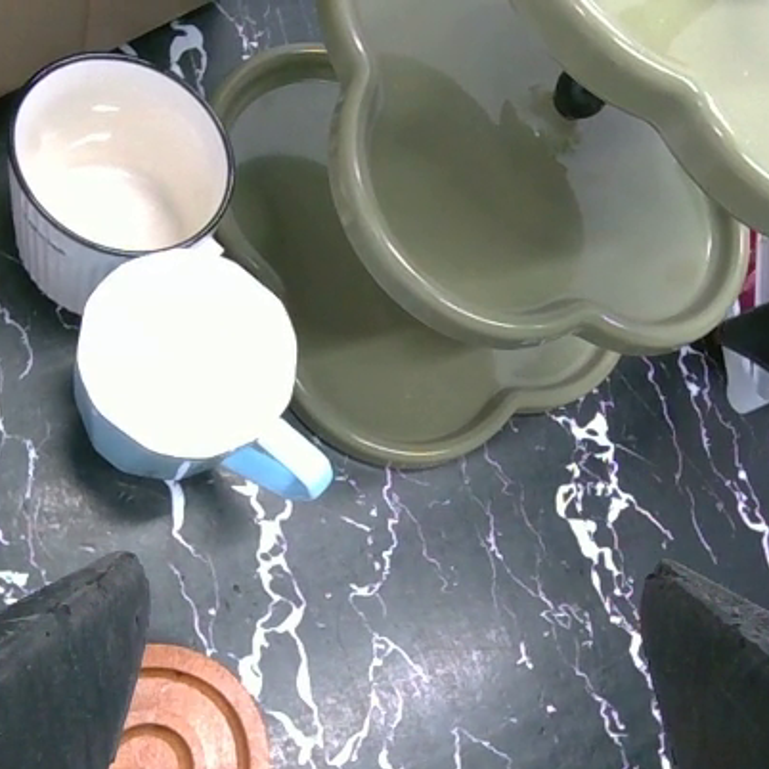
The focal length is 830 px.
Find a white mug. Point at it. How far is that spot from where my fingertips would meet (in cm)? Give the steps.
Where the fingertips would meet: at (390, 565), depth ≈ 14.9 cm
White mug: at (117, 152), depth ≈ 34.6 cm
Ahead = object depth − fingertip depth = 34.6 − 14.9 = 19.7 cm
Right of the fingertips ≈ -11.8 cm
Down from the fingertips ≈ -15.0 cm
Distance = √(ahead² + right² + down²) = √(19.7² + (-11.8)² + (-15.0)²) = 27.4 cm
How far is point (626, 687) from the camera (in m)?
0.51
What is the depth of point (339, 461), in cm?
45.4
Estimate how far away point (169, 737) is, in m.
0.37
